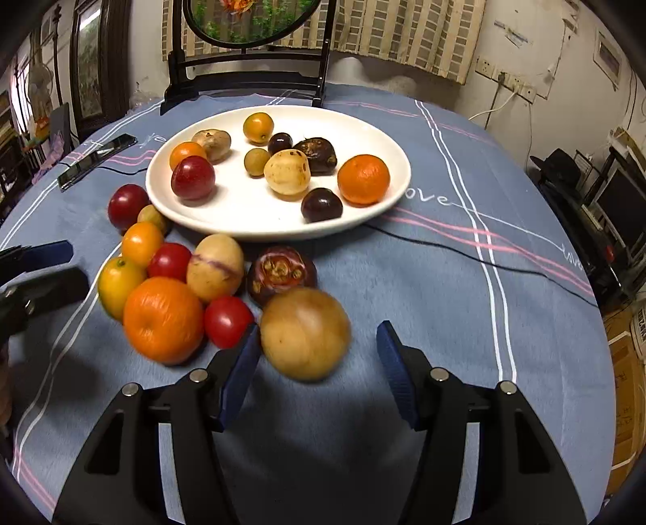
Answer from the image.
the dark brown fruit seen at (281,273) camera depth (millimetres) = 137
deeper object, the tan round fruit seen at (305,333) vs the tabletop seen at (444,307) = tabletop
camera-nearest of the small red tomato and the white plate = small red tomato
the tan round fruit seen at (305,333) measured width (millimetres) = 41
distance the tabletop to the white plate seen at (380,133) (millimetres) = 207
